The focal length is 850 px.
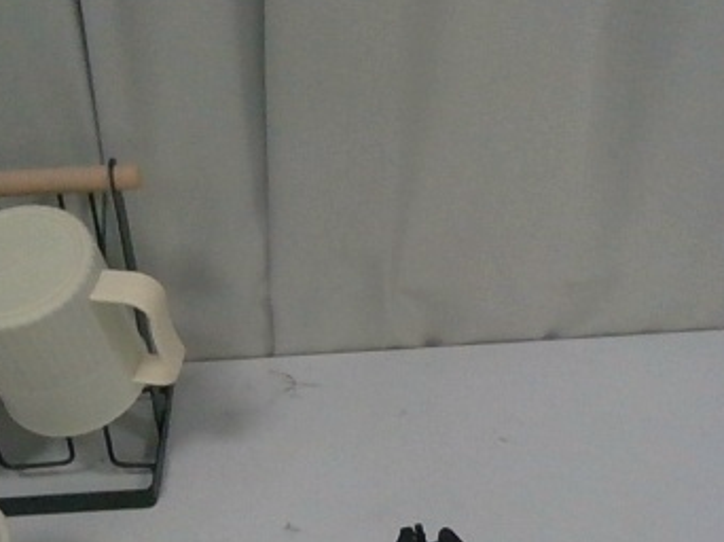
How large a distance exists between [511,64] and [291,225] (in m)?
0.160

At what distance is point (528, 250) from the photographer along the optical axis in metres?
0.572

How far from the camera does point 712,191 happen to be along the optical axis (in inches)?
22.00

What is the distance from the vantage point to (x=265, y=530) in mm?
446

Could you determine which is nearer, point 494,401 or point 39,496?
point 39,496

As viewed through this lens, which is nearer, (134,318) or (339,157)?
(134,318)

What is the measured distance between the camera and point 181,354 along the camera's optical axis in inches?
17.00

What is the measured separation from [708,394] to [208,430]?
0.329m

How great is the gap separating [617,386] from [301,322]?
218mm

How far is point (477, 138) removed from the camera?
522 millimetres

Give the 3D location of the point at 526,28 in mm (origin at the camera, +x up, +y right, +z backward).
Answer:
(135, 91, -492)

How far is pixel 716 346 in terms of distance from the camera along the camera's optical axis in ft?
2.019

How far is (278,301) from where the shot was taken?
22.20 inches

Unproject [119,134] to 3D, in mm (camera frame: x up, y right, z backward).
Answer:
(77, -137, -480)

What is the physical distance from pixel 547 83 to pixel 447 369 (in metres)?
0.201

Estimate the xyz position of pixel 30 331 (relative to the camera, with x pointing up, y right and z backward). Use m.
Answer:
(-0.027, -0.147, -0.366)

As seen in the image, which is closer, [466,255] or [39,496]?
[39,496]

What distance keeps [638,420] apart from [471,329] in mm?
131

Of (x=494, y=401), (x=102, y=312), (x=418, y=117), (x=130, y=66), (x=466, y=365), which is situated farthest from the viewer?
(x=466, y=365)

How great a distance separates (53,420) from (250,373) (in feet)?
0.603

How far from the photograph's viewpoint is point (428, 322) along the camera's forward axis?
59.5 cm

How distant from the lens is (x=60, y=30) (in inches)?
17.63

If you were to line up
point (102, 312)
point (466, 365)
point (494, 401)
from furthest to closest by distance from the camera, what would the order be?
point (466, 365) > point (494, 401) > point (102, 312)
